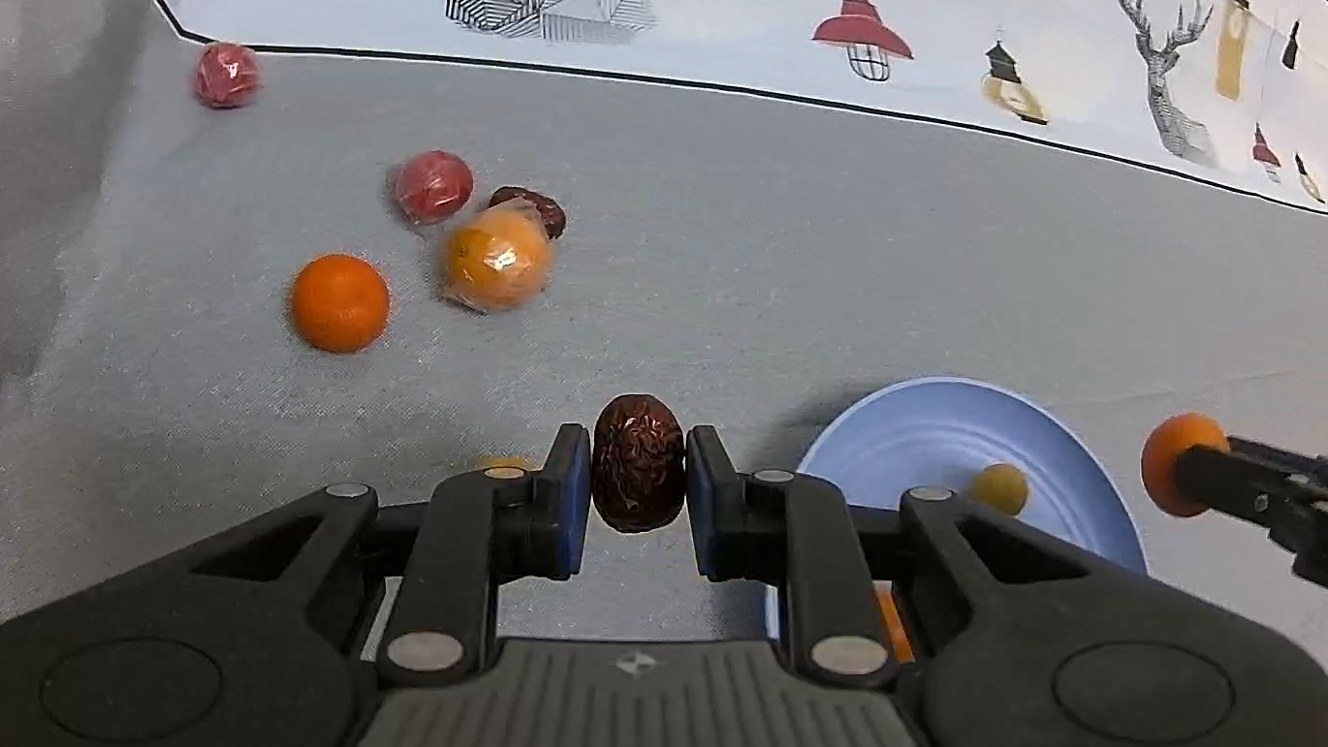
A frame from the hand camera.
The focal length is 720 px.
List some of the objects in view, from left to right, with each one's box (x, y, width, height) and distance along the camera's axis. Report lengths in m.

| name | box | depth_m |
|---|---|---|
| red wrapped fruit | [193, 43, 67, 66] | 0.296 |
| red wrapped fruit | [394, 150, 79, 75] | 0.290 |
| blue plate | [799, 377, 348, 197] | 0.295 |

